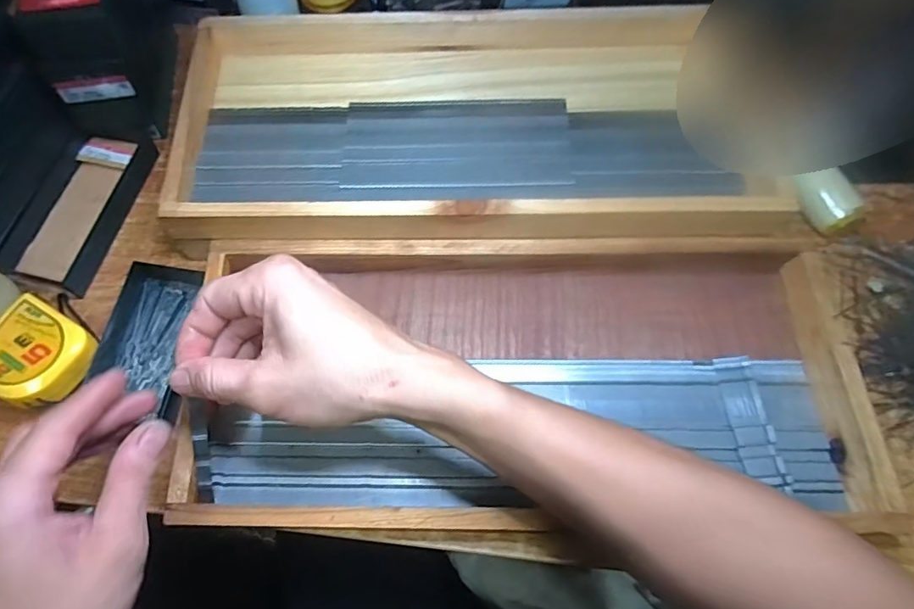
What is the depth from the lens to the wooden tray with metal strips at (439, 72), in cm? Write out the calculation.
Opposite edges: (160, 217), (792, 192)
Actual size across the view ≈ 49.2 cm
Size in pixels = √((792 - 160)² + (217 - 192)²) = 632 px
Focal length ≈ 510 px
Depth = focal length · actual size / size in pixels = 510 · 49.2 / 632 = 39.7 cm
